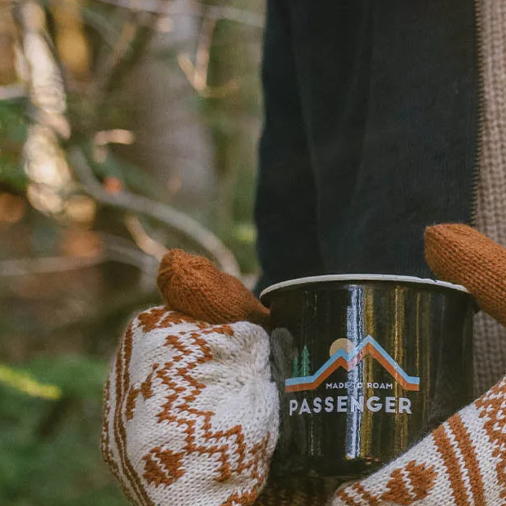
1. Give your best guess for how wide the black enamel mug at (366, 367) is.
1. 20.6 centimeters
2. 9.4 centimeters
2
